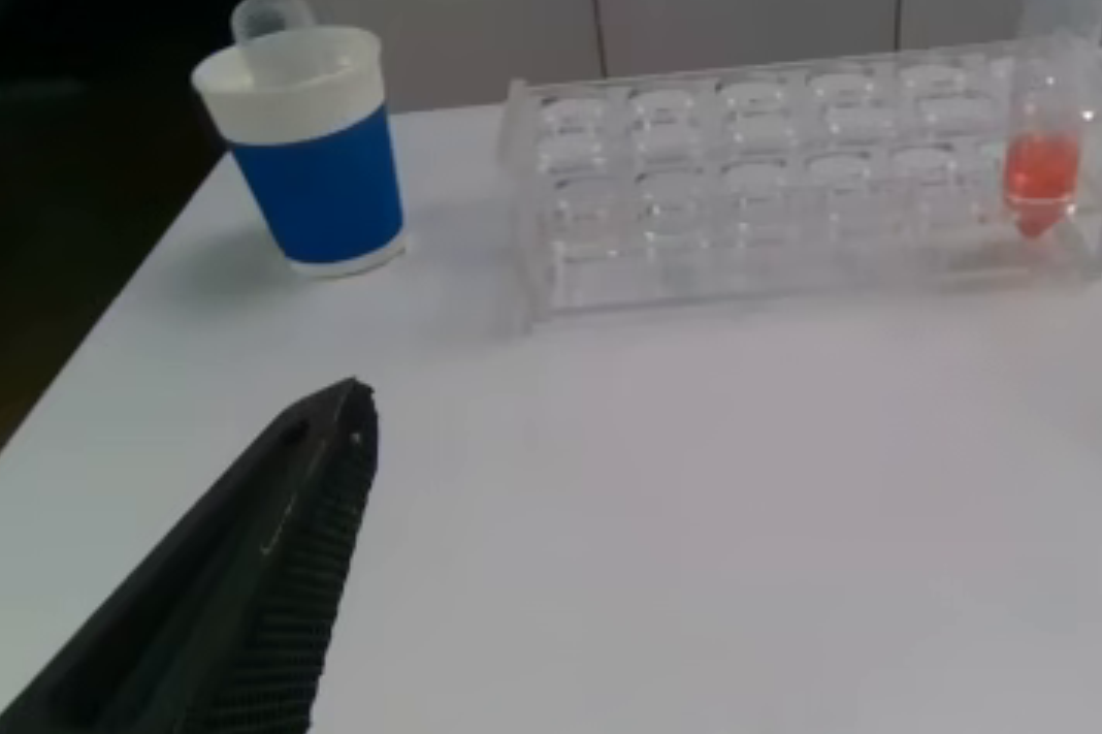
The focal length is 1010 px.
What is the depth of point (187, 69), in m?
3.013
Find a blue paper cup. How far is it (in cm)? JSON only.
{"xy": [304, 131], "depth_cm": 41.1}
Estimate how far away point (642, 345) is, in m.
0.397
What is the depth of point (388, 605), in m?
0.306
